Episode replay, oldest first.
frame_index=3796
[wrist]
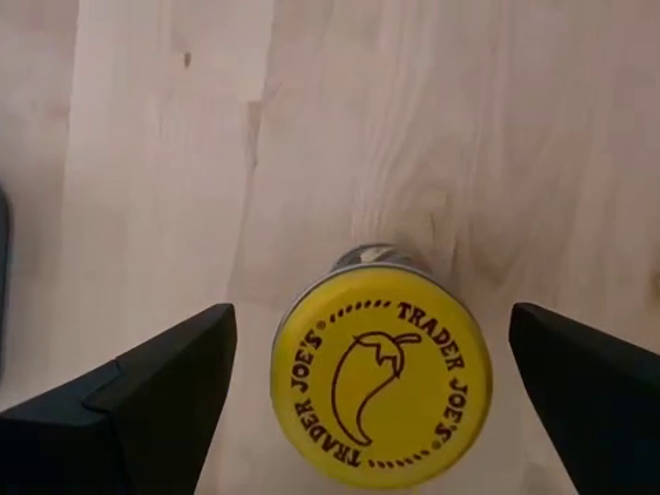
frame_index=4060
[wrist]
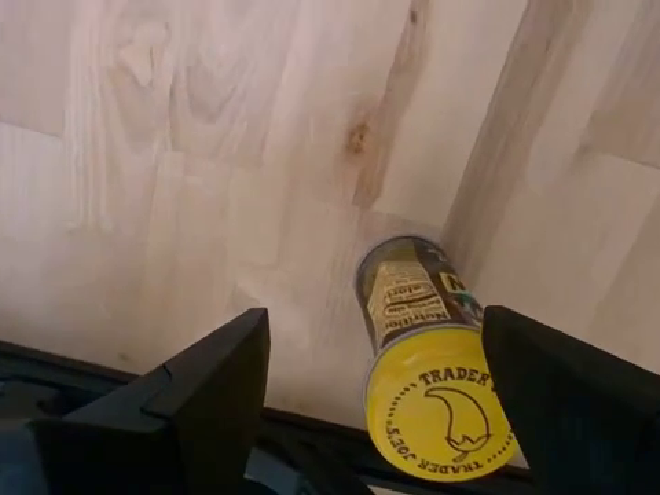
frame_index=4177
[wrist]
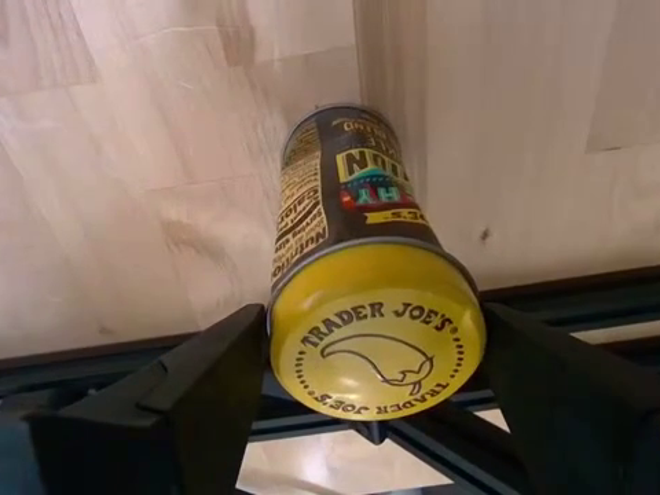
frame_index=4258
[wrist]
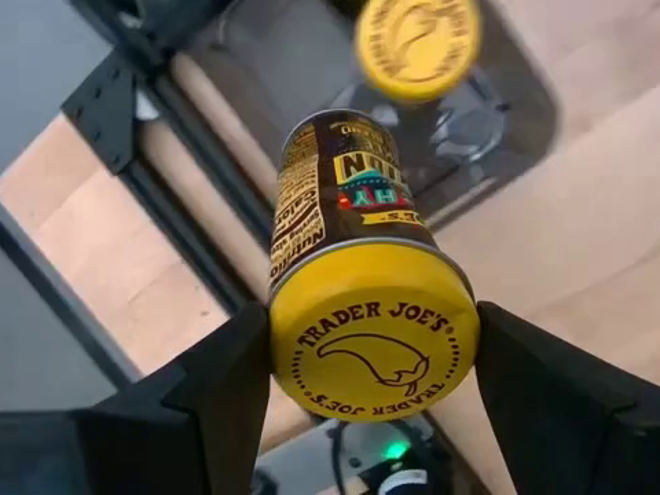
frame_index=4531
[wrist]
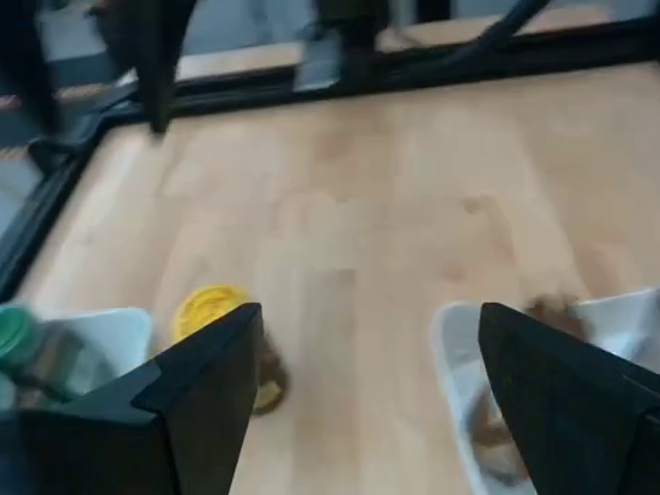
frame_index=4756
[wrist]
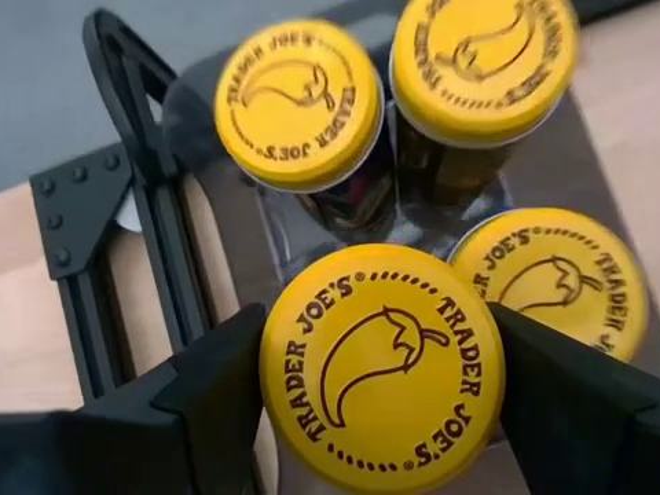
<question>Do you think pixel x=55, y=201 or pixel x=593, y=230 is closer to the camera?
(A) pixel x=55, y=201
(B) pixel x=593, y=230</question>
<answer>B</answer>
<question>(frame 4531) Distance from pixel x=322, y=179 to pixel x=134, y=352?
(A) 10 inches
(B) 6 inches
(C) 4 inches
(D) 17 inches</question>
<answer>A</answer>
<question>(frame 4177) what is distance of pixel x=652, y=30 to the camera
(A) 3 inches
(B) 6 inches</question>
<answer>B</answer>
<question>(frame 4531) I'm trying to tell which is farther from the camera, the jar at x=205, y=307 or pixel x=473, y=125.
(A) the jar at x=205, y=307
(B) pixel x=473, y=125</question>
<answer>B</answer>
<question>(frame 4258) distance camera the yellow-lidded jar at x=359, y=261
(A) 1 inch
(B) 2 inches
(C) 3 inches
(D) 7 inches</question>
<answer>C</answer>
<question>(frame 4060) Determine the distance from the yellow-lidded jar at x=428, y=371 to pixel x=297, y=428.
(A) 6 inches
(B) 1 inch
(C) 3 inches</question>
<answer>A</answer>
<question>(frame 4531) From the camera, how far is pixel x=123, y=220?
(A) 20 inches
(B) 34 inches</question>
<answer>A</answer>
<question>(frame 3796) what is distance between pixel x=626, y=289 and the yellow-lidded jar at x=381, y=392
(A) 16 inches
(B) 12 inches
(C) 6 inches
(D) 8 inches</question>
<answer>C</answer>
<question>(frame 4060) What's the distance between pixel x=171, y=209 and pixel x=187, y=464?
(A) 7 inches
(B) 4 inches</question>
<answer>A</answer>
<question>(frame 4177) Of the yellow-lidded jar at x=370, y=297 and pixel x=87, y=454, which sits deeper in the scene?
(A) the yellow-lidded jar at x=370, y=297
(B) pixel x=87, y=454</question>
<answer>A</answer>
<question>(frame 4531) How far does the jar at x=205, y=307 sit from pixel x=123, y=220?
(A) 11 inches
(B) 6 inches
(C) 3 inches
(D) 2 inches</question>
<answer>A</answer>
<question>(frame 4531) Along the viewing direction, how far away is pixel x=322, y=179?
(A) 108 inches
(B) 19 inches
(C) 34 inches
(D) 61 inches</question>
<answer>B</answer>
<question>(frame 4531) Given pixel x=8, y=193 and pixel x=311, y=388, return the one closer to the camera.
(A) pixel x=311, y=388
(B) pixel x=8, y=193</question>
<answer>A</answer>
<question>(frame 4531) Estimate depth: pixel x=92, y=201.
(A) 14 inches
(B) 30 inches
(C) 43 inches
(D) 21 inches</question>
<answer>D</answer>
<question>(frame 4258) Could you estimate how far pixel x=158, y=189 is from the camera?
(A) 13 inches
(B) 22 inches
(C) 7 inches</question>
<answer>A</answer>
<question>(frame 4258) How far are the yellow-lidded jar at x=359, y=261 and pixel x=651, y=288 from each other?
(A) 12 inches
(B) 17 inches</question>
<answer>A</answer>
